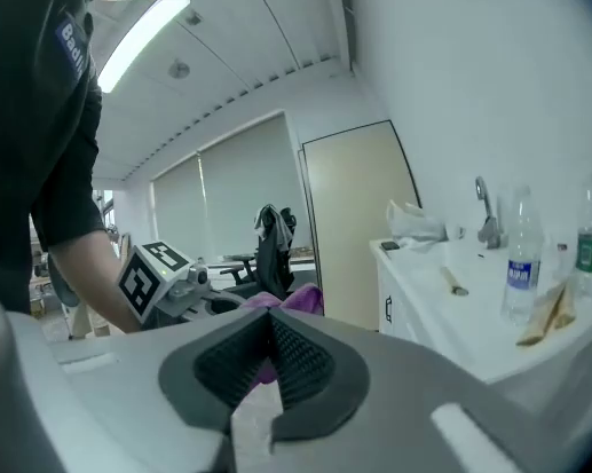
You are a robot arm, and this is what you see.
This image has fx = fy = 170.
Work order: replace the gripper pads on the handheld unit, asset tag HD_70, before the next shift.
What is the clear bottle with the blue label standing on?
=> It is standing on the white counter by the sink.
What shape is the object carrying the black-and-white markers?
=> A cube
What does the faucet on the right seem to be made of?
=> Shiny metal
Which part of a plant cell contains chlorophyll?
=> Chlorophyll is found in the chloroplasts.
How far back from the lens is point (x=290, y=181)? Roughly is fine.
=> approx. 2.3 metres
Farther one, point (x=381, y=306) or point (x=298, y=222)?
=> point (x=298, y=222)
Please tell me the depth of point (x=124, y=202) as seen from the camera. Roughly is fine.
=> approx. 3.4 metres
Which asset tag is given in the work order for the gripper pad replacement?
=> The asset tag given is HD_70.
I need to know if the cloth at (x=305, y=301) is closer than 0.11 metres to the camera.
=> no
